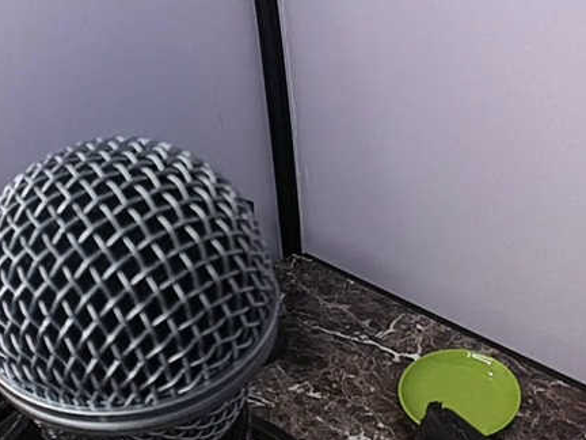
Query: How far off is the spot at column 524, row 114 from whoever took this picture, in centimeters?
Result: 50.3 cm
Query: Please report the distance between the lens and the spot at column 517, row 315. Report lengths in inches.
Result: 23.2 in
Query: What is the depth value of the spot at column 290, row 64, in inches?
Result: 31.2 in
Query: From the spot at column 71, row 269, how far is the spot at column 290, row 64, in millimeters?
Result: 783 mm
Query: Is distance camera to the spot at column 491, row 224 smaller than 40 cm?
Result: No
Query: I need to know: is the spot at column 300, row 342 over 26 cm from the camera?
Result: Yes
